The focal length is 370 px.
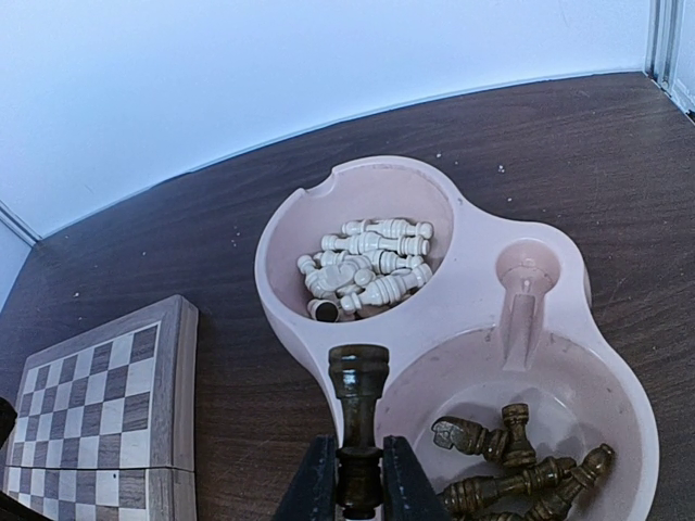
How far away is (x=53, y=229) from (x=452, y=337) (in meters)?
0.816

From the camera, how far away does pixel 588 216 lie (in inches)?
8.93

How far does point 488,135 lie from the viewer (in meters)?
0.310

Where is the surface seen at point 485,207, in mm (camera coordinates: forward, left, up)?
(263, -100, 37)

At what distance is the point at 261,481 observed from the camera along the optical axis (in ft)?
0.644

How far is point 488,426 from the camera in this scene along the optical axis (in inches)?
6.67

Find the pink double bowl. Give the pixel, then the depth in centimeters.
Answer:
(478, 223), 19.4 centimeters

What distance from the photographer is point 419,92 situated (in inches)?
15.39

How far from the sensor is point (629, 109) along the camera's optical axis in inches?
10.68

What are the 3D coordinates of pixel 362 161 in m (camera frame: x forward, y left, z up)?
(0.259, -0.007, 0.069)

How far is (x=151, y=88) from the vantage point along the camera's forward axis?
0.391 meters

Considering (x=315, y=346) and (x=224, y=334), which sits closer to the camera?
(x=315, y=346)

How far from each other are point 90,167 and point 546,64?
0.675m

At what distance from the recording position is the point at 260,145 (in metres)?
0.436

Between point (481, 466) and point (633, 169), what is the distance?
9.90 inches

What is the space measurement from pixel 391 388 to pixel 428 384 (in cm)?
2.3

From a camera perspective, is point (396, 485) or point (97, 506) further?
point (97, 506)

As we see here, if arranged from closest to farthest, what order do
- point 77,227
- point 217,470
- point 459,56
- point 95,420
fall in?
point 217,470 → point 95,420 → point 459,56 → point 77,227
